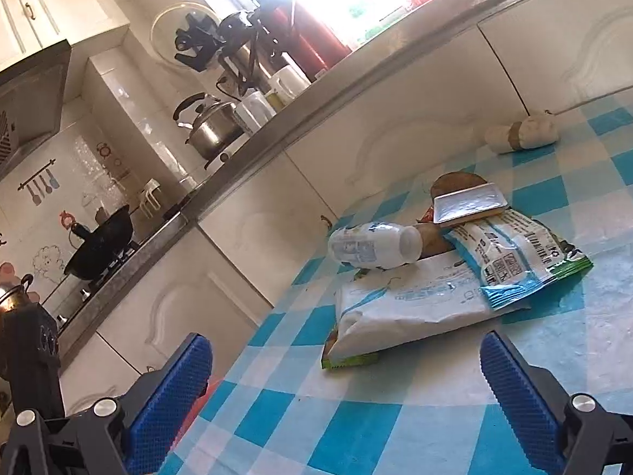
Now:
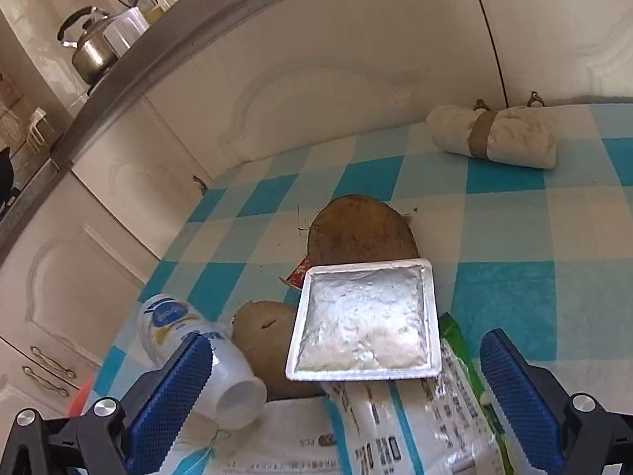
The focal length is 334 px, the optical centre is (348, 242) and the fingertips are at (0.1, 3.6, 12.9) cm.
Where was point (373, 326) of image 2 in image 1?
[473, 203]
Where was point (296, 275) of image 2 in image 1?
[426, 216]
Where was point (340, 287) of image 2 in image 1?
[452, 200]
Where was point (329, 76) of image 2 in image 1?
[419, 126]
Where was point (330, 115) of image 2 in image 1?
[424, 153]
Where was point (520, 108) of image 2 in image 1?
[535, 116]
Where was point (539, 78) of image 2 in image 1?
[547, 100]
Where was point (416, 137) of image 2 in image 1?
[481, 152]
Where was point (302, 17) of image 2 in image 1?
[395, 90]
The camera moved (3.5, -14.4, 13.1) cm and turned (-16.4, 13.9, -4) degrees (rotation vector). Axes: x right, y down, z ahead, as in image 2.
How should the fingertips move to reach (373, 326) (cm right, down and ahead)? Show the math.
Match in image 1: (473, 203)
Lens distortion: small
Without the rotation = (473, 203) rotated by (16.4, -13.9, 4) degrees = (398, 112)
Shift in y = 112 - 326 = -214 px
Pixels from centre = 112 - 242 = -130 px
Depth = (focal length * move down - pixels from centre * move ahead) / shift = (334 * (-14.4) - (-130) * 13.1) / (-214) = (-4809.6 - (-1703)) / (-214) = -3106.6 / (-214) = 14.5 cm
Right of the camera: about 1.1 cm
Down from the camera: about 3.8 cm
Offset = (right, down, depth) - fingertips = (1.1, 3.8, 14.5) - (0.1, 3.6, 12.9) = (1.0, 0.2, 1.6) cm
Between the fingers? maybe
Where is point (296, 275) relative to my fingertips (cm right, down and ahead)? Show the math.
Match in image 1: (426, 216)
Lens distortion: small
Without the rotation = (426, 216) rotated by (16.4, -13.9, 4) degrees = (351, 120)
Shift in y = 120 - 275 = -155 px
Pixels from centre = 120 - 242 = -122 px
Depth = (focal length * move down - pixels from centre * move ahead) / shift = (334 * (-14.4) - (-122) * 13.1) / (-155) = (-4809.6 - (-1598.2)) / (-155) = -3211.4 / (-155) = 20.7 cm
Right of the camera = (x - centre x) * depth / focal length = (296 - 348) * 20.7 / 334 = -3.2 cm
Down from the camera = (y - centre y) * depth / focal length = (275 - 242) * 20.7 / 334 = 2.0 cm
Offset = (right, down, depth) - fingertips = (-3.2, 2.0, 20.7) - (0.1, 3.6, 12.9) = (-3.3, -1.6, 7.8) cm
Between the fingers? no
